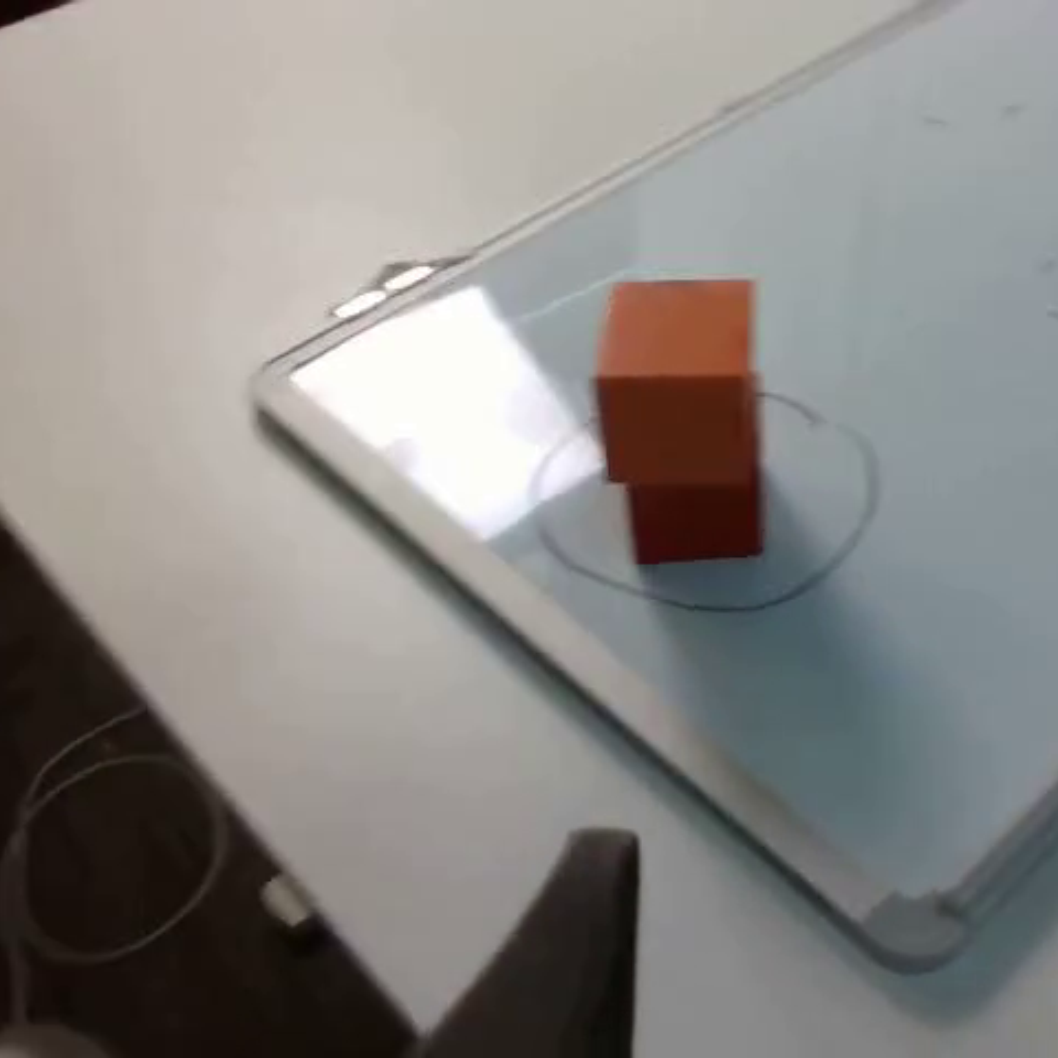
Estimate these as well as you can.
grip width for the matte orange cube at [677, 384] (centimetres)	5.2
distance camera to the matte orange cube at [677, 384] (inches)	17.1
